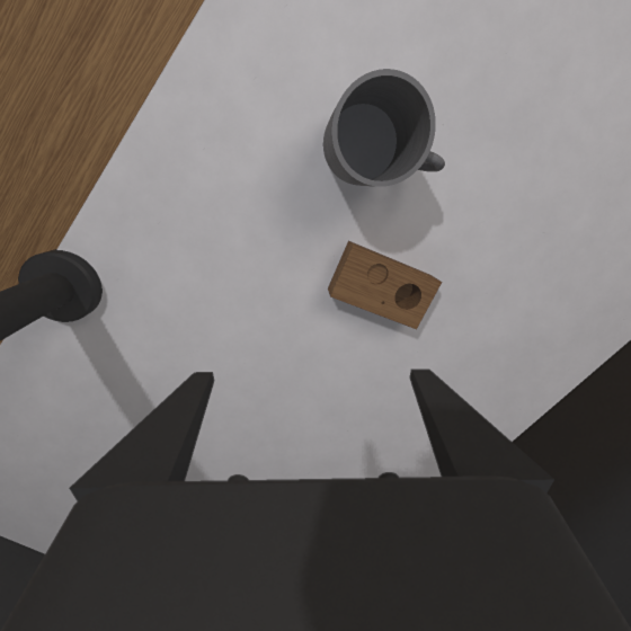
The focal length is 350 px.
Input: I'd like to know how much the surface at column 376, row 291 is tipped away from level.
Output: about 0°
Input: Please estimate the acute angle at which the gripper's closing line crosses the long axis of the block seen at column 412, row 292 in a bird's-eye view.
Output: about 23°
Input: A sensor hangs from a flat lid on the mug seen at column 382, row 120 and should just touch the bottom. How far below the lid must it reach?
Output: about 106 mm
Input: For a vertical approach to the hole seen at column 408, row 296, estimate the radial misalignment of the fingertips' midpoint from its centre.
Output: about 154 mm
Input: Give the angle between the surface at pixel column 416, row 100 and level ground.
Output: about 90°
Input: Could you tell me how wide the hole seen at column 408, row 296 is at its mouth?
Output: about 35 mm
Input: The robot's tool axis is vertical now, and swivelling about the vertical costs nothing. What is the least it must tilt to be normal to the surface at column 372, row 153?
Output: about 0°
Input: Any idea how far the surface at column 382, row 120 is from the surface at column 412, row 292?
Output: about 215 mm
